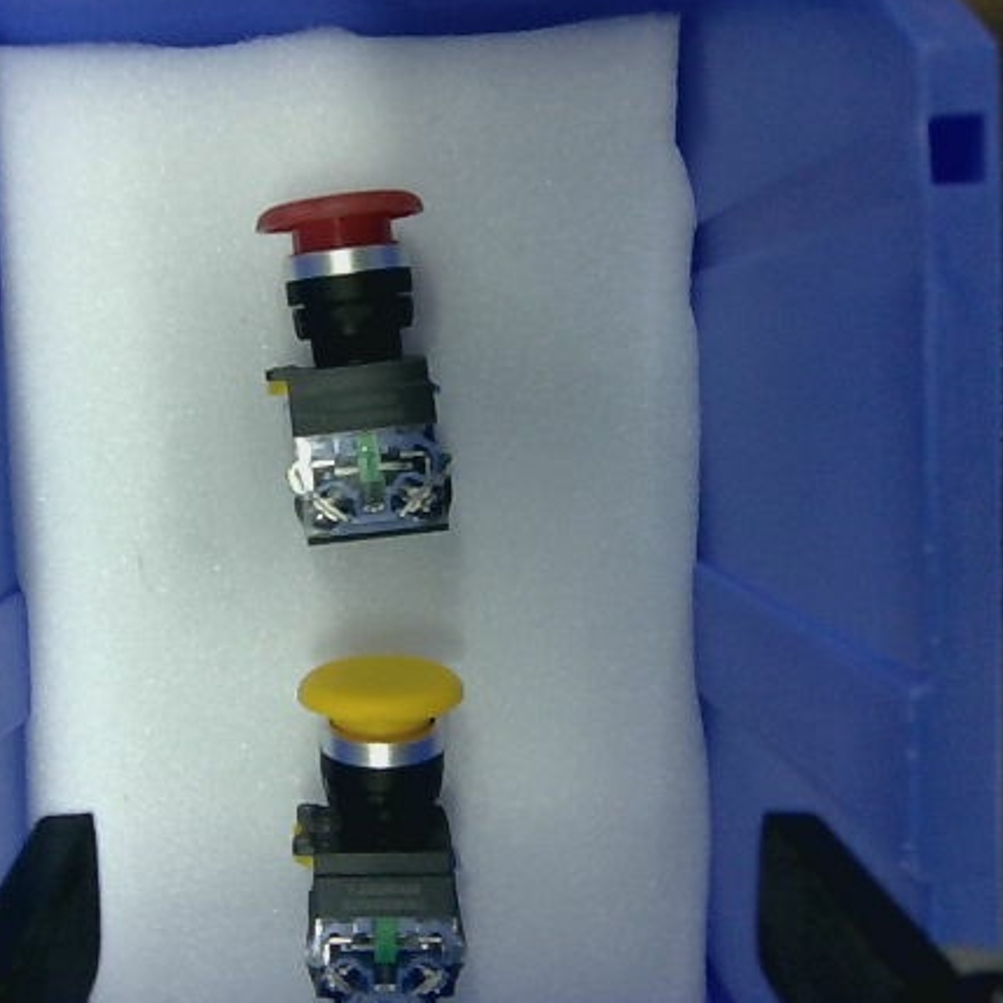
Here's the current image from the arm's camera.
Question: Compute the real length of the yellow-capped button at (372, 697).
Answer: about 1.5 inches

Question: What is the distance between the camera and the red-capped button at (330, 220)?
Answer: about 9.4 inches

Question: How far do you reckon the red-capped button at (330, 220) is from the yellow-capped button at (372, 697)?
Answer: about 4.3 inches

